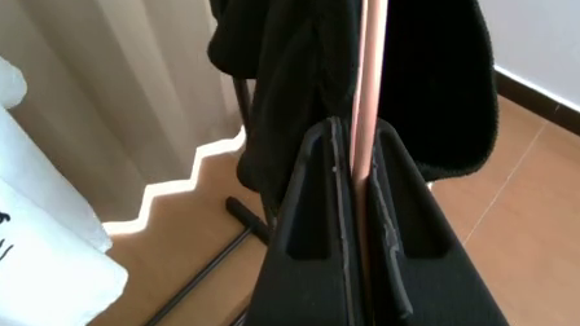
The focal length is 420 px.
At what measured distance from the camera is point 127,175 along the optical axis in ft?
3.934

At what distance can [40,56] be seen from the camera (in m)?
0.843

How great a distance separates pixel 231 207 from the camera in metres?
1.286

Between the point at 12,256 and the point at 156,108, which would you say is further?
the point at 156,108

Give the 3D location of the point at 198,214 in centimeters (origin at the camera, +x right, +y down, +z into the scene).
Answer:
(-27.2, 15.5, 129.7)

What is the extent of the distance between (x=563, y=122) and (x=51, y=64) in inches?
57.89

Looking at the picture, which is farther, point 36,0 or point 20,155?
point 36,0

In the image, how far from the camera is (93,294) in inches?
30.29

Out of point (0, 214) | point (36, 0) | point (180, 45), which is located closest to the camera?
point (0, 214)

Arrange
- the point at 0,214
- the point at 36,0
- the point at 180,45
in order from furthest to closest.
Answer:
the point at 180,45
the point at 36,0
the point at 0,214

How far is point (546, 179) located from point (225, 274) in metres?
1.030

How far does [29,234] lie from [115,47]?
505 millimetres

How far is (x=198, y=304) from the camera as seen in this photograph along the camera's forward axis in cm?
113.0

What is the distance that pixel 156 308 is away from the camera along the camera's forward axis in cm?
113.2

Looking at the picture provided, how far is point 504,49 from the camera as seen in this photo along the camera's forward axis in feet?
4.184

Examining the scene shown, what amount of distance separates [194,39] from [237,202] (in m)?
0.487

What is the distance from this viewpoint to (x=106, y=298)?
79.7cm

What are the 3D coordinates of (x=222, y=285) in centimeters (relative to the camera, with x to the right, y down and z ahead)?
(-17.9, 33.1, 115.6)

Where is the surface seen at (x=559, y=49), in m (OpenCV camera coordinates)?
(0.792, -0.332, 1.156)

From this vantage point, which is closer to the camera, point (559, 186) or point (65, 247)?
point (65, 247)

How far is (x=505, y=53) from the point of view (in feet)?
4.193

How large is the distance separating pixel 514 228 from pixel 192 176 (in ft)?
3.297

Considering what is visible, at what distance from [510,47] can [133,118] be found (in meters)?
1.129
